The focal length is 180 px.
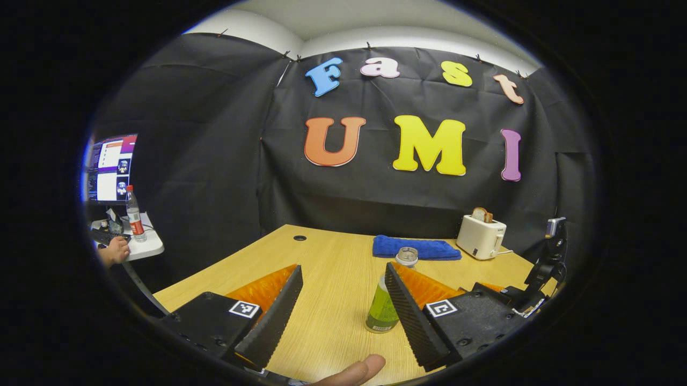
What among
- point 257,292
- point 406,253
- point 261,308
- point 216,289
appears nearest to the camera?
point 261,308

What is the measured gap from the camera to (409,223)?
2.201 feet

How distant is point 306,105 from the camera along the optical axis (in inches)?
30.28

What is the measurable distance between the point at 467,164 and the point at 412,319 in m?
0.771

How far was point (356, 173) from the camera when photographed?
712 millimetres

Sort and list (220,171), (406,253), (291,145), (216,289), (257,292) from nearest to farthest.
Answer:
(257,292)
(406,253)
(216,289)
(220,171)
(291,145)

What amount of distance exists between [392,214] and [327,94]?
29.70 inches

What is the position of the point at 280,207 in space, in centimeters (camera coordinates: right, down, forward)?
(-31.6, 6.2, 81.4)

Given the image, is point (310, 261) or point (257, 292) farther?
point (310, 261)

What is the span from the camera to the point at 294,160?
0.767 metres

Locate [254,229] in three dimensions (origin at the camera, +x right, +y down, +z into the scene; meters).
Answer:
(-0.463, 0.196, 0.786)

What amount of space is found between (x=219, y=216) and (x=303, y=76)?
3.236ft

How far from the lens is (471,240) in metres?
0.482

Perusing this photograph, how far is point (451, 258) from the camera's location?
0.453 metres

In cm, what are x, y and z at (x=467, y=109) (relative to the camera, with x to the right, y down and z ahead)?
(60.8, -48.4, 57.3)

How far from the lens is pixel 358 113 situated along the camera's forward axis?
721mm

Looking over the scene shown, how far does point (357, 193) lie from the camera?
2.316 ft

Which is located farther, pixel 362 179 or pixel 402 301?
pixel 362 179

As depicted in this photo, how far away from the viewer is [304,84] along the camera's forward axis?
2.514 ft

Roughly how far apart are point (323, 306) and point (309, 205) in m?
0.558

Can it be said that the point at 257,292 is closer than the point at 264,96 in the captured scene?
Yes

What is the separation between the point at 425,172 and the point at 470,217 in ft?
0.917

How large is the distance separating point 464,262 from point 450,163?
0.455m
